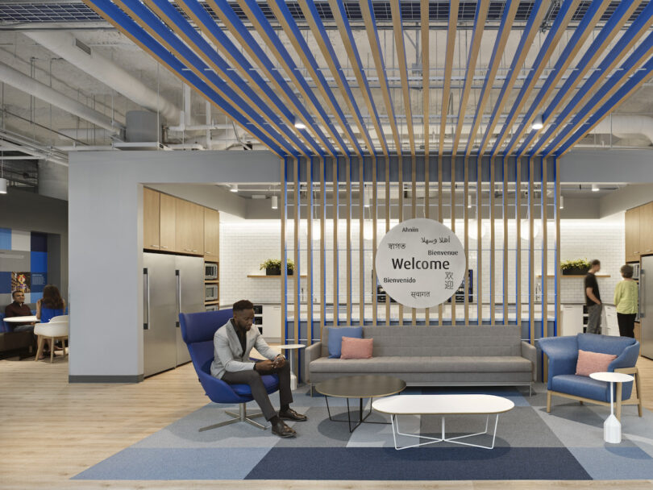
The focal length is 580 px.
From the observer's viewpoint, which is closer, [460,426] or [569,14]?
[569,14]

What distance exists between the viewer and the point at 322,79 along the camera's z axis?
4652mm

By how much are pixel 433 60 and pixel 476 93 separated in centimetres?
151

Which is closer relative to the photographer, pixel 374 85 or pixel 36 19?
pixel 36 19

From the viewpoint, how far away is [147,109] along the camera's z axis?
8.09m

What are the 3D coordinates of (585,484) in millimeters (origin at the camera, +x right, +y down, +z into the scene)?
(1697, 1571, 3822)

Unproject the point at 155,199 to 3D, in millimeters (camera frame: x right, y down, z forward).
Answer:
(-2341, -623, 7977)

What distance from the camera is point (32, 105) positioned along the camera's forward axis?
28.3ft

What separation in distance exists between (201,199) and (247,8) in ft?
21.4

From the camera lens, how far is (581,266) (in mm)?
11344

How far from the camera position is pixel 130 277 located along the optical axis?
24.6 ft

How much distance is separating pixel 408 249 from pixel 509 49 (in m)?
2.64

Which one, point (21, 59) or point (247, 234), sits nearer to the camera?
point (21, 59)

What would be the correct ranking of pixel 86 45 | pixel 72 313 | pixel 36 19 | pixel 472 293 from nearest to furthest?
pixel 36 19 → pixel 86 45 → pixel 72 313 → pixel 472 293

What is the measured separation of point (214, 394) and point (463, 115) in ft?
11.0

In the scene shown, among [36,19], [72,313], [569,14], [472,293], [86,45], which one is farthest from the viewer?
[472,293]

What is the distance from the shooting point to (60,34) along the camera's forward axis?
578 centimetres

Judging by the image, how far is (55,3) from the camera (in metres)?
4.46

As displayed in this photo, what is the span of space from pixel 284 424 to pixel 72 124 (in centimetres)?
729

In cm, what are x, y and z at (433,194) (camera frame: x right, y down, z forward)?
(217, -102, 1185)

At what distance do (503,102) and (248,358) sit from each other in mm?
3276

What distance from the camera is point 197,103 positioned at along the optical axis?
882 centimetres

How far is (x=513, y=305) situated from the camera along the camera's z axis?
41.5 feet
